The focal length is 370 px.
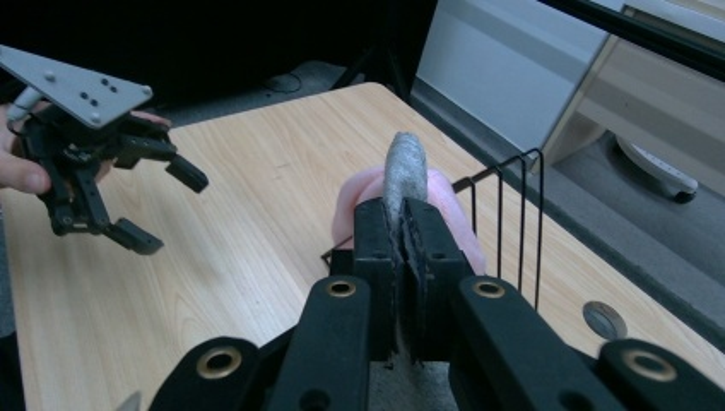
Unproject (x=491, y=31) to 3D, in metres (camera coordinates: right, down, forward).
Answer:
(0.519, -0.693, 1.476)

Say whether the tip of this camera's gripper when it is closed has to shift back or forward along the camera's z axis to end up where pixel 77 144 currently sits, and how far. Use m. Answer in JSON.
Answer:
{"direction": "forward", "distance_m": 0.173}

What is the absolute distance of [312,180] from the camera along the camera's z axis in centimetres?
51.7

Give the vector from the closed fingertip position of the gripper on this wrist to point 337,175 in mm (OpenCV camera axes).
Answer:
(-43, -49, 419)

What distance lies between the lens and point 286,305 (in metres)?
0.384

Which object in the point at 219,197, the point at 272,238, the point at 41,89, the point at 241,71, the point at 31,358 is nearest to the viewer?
the point at 41,89

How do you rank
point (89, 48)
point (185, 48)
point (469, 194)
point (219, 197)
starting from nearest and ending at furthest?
point (219, 197), point (469, 194), point (89, 48), point (185, 48)

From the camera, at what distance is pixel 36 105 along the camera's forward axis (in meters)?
0.278

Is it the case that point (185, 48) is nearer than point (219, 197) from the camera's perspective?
No

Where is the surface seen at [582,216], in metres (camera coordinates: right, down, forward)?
(0.850, 0.043, 1.425)

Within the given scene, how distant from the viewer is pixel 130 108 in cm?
28.4

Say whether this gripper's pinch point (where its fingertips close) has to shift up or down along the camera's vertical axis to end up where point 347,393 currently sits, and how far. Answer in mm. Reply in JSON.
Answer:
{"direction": "down", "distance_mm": 18}

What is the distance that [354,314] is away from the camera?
0.063m

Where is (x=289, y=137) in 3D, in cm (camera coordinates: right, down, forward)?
(-11.1, -10.5, 57.6)

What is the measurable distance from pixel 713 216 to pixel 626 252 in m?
0.556

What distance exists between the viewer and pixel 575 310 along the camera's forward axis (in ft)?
1.401

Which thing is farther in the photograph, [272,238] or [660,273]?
[660,273]

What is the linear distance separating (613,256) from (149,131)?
4.813 feet

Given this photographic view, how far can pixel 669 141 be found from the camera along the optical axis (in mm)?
1158

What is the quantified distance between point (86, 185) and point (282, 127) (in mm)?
335

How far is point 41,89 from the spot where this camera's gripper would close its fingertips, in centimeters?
26.8

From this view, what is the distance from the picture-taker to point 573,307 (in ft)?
1.411

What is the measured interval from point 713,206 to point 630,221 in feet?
1.561

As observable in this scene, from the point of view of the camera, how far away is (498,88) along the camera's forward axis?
1543 millimetres

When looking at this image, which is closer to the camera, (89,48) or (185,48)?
(89,48)

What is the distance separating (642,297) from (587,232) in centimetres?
104.3

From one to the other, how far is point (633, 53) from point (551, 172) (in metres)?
0.554
